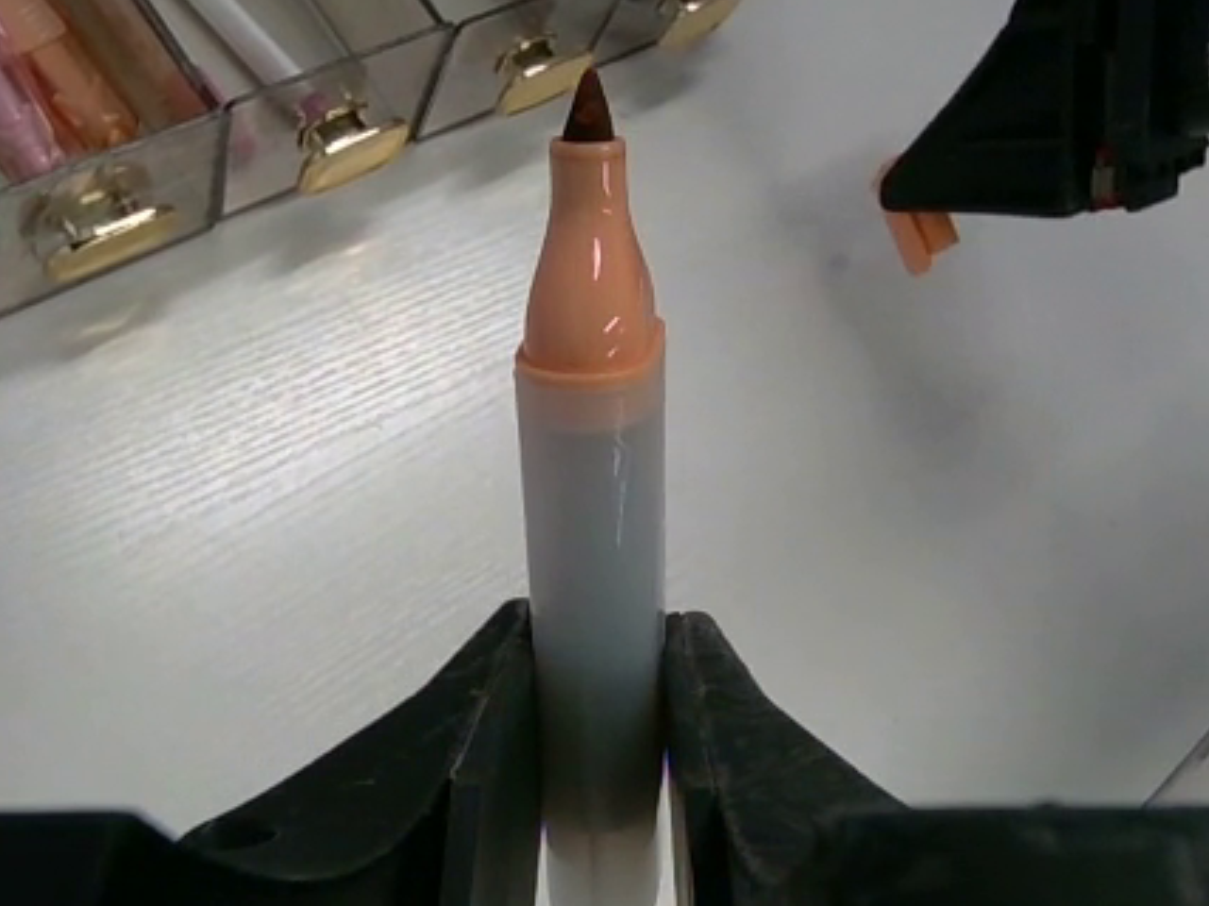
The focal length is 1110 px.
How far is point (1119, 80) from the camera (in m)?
0.328
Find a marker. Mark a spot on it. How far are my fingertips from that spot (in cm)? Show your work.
Where the fingertips would meet: pixel (607, 629), depth ~ 14.9 cm
Marker: pixel (596, 338), depth ~ 10.7 cm
Ahead = object depth - fingertip depth = 10.7 - 14.9 = -4.2 cm
Right of the fingertips ~ 0.1 cm
Down from the fingertips ~ -3.3 cm
Total distance = sqrt(ahead**2 + right**2 + down**2) = sqrt((-4.2)**2 + 0.1**2 + (-3.3)**2) = 5.3 cm
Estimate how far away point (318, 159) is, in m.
0.337
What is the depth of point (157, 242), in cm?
33.6
